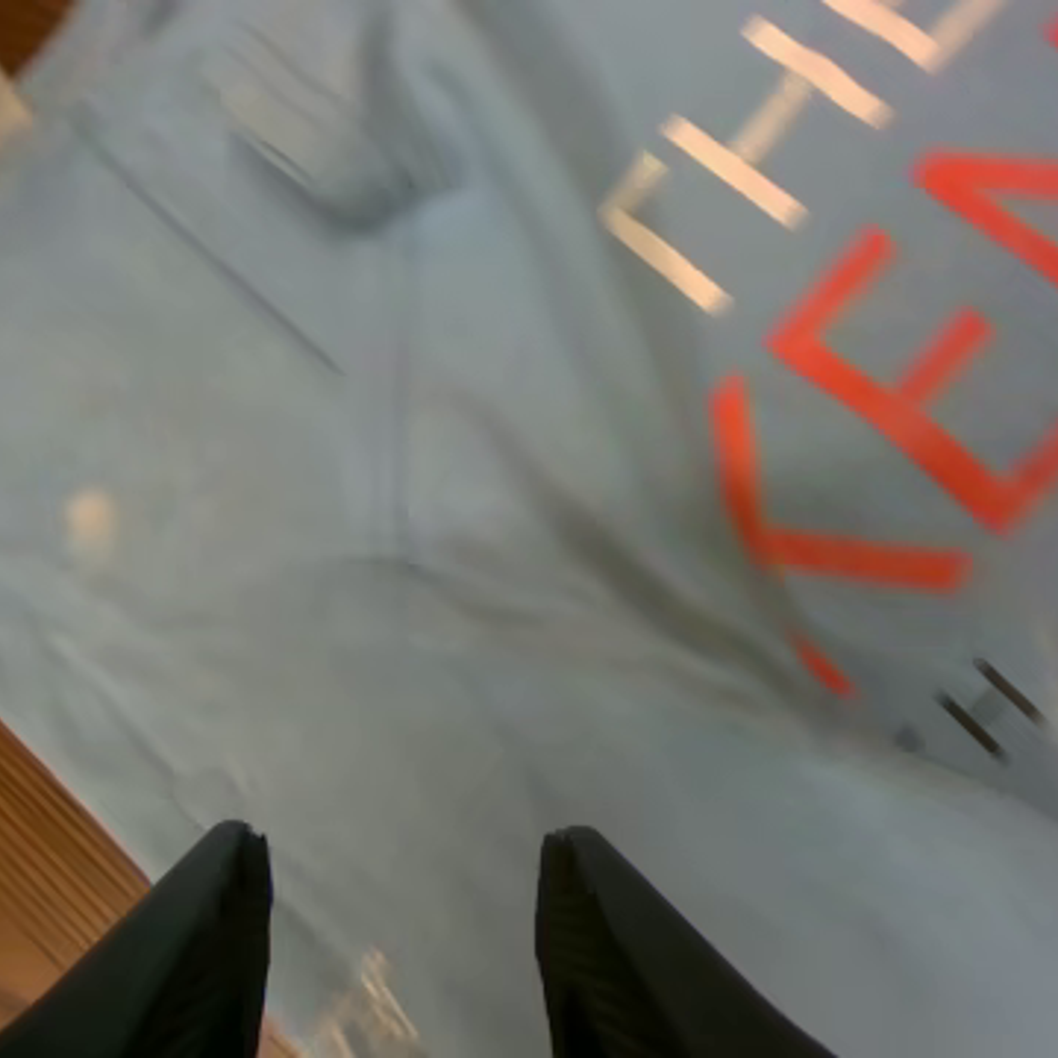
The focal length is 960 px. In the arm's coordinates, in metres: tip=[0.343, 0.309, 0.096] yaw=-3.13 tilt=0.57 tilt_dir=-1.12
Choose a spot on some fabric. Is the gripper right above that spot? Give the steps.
Fabric: at (424, 439)
Spot straight below the gripper: (536, 739)
Offset right in the image ≈ -0.023 m
Offset up in the image ≈ 0.062 m
Image right, in the arm's axes = (cos(yaw), sin(yaw)) = (cos(-3.13), sin(-3.13)) = (-1.000, -0.012)
Image up, in the arm's axes = (-sin(yaw), cos(yaw)) = (0.012, -1.000)
Move = offset right × image right + offset up × image up = -0.023 × (-1.000, -0.012) + 0.062 × (0.012, -1.000) = (0.024, -0.062) m
Goal = tip + move = (0.343, 0.309) + (0.024, -0.062) = (0.367, 0.247) m
Distance to move = √(0.024² + (-0.062)²) = 0.066 m
Lined up (within 0.02 m)? 0.066 ≥ 0.02, so no
